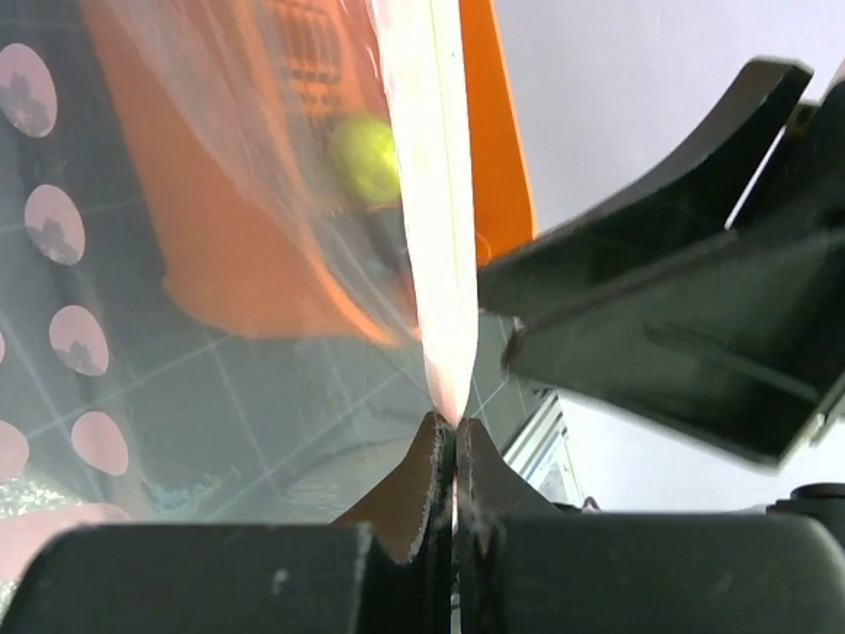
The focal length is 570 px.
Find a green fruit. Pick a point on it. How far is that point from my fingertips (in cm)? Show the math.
Where the fingertips would meet: pixel (453, 422), depth ~ 14.9 cm
Green fruit: pixel (357, 170), depth ~ 54.4 cm
Forward = object depth - fingertip depth = 54.4 - 14.9 = 39.5 cm
Right of the fingertips ~ -10.2 cm
Down from the fingertips ~ -19.1 cm
Straight-line distance = sqrt(forward**2 + right**2 + down**2) = sqrt(39.5**2 + (-10.2)**2 + (-19.1)**2) = 45.0 cm
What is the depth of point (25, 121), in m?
0.321
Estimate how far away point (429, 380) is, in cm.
13.1
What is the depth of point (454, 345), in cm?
12.6
